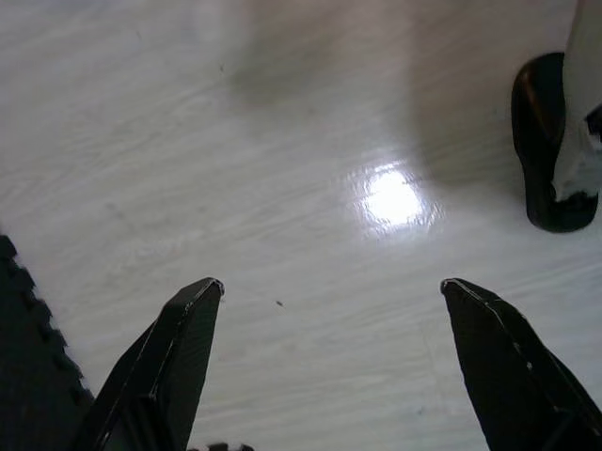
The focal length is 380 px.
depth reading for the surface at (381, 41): 444 millimeters
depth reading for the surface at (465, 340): 99 millimeters
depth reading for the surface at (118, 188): 539 millimeters
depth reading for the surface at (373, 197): 502 millimeters
